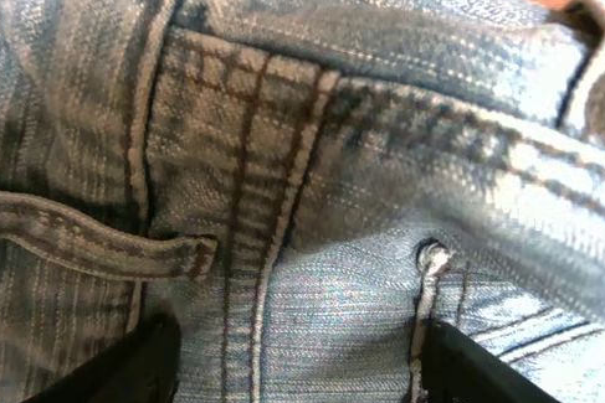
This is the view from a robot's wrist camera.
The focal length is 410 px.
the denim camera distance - 0.081 m
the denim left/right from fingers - 0.002 m to the left
